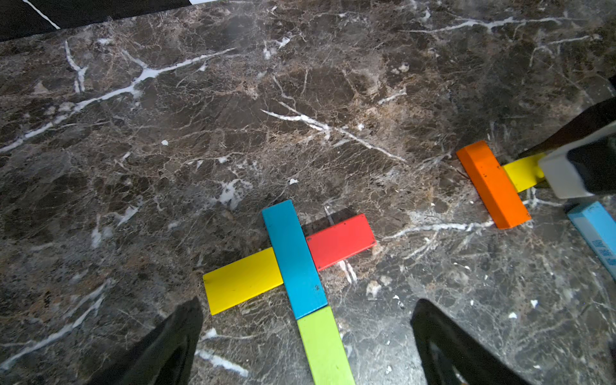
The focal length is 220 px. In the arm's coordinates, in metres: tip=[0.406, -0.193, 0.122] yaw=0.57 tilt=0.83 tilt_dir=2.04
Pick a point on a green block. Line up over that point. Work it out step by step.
Green block: at (325, 346)
Going straight down, the gripper lands at: (292, 291)
Error right in the picture ≈ 0.027 m
Error up in the picture ≈ -0.038 m
Picture right, in the arm's axes = (cos(yaw), sin(yaw)) = (cos(0.57), sin(0.57)) = (0.842, 0.540)
Picture up, in the arm's axes = (-sin(yaw), cos(yaw)) = (-0.540, 0.842)
Move = error right × picture right + error up × picture up = 0.027 × (0.842, 0.540) + (-0.038) × (-0.540, 0.842) = (0.043, -0.017) m
Target = tip + move = (0.406, -0.193) + (0.043, -0.017) = (0.449, -0.210) m
Distance to move = √(0.043² + (-0.017)²) = 0.046 m
Lined up to begin with (within 0.02 m)? 0.046 ≥ 0.02, so no
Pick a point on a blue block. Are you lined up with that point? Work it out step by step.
Blue block: at (294, 256)
Going straight down, the gripper lands at: (292, 291)
Error right in the picture ≈ 0.001 m
Error up in the picture ≈ 0.026 m
Picture right, in the arm's axes = (cos(yaw), sin(yaw)) = (cos(0.57), sin(0.57)) = (0.842, 0.540)
Picture up, in the arm's axes = (-sin(yaw), cos(yaw)) = (-0.540, 0.842)
Move = error right × picture right + error up × picture up = 0.001 × (0.842, 0.540) + 0.026 × (-0.540, 0.842) = (-0.013, 0.022) m
Target = tip + move = (0.406, -0.193) + (-0.013, 0.022) = (0.393, -0.171) m
Distance to move = √((-0.013)² + 0.022²) = 0.026 m
Lined up (within 0.02 m)? 0.026 ≥ 0.02, so no
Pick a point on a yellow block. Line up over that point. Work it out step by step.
Yellow block: at (243, 282)
Going straight down, the gripper lands at: (292, 291)
Error right in the picture ≈ -0.040 m
Error up in the picture ≈ 0.006 m
Picture right, in the arm's axes = (cos(yaw), sin(yaw)) = (cos(0.57), sin(0.57)) = (0.842, 0.540)
Picture up, in the arm's axes = (-sin(yaw), cos(yaw)) = (-0.540, 0.842)
Move = error right × picture right + error up × picture up = -0.040 × (0.842, 0.540) + 0.006 × (-0.540, 0.842) = (-0.037, -0.017) m
Target = tip + move = (0.406, -0.193) + (-0.037, -0.017) = (0.369, -0.210) m
Distance to move = √((-0.037)² + (-0.017)²) = 0.041 m
Lined up to begin with (within 0.02 m)? 0.041 ≥ 0.02, so no
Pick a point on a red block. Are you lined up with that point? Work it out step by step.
Red block: at (339, 242)
Going straight down, the gripper lands at: (292, 291)
Error right in the picture ≈ 0.042 m
Error up in the picture ≈ 0.037 m
Picture right, in the arm's axes = (cos(yaw), sin(yaw)) = (cos(0.57), sin(0.57)) = (0.842, 0.540)
Picture up, in the arm's axes = (-sin(yaw), cos(yaw)) = (-0.540, 0.842)
Move = error right × picture right + error up × picture up = 0.042 × (0.842, 0.540) + 0.037 × (-0.540, 0.842) = (0.015, 0.054) m
Target = tip + move = (0.406, -0.193) + (0.015, 0.054) = (0.421, -0.139) m
Distance to move = √(0.015² + 0.054²) = 0.056 m
Lined up (within 0.02 m)? 0.056 ≥ 0.02, so no
